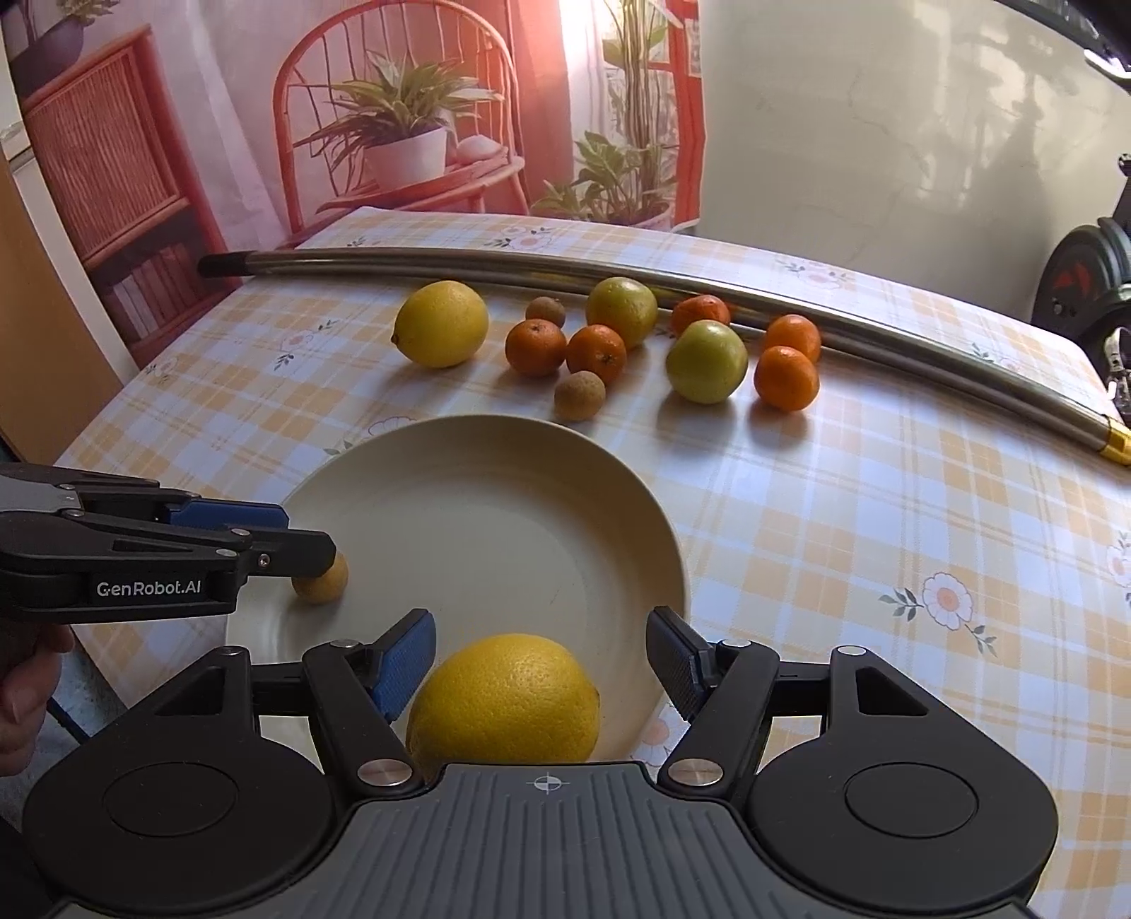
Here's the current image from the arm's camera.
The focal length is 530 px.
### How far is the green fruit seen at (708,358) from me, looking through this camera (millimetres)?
Its depth is about 265 mm.

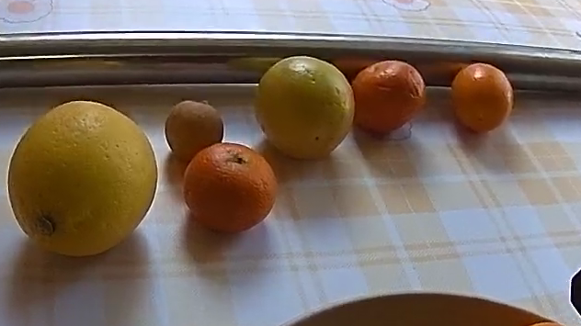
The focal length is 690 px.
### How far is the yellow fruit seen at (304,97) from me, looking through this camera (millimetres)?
Its depth is about 304 mm.

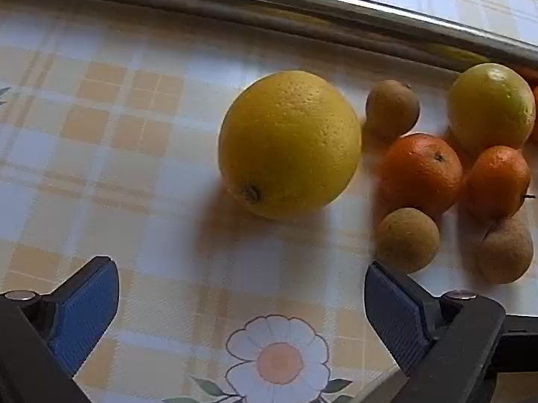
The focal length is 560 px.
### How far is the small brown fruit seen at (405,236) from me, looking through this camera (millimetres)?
Its depth is about 213 mm.

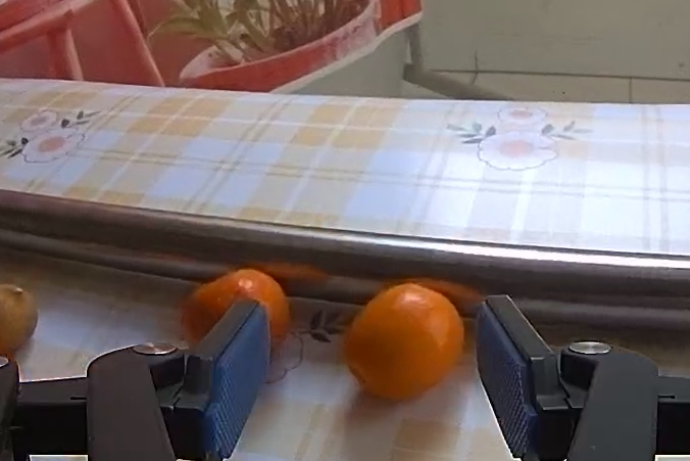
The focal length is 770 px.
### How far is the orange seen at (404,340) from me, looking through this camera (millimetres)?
Its depth is about 236 mm.

